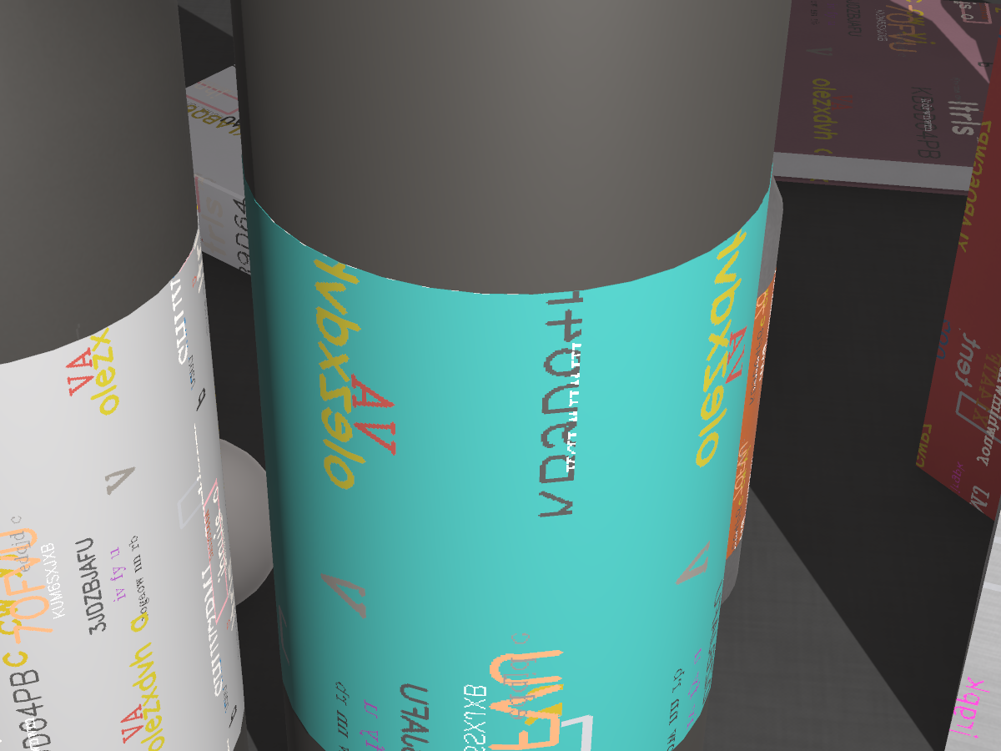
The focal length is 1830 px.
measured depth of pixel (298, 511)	31.8 centimeters
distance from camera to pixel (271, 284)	29.5 centimeters
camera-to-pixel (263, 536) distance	41.9 centimeters
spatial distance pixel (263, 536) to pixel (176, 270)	14.7 centimeters
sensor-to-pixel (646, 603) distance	31.8 centimeters
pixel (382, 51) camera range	25.1 centimeters
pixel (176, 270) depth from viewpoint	28.2 centimeters
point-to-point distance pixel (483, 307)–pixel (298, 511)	6.6 centimeters
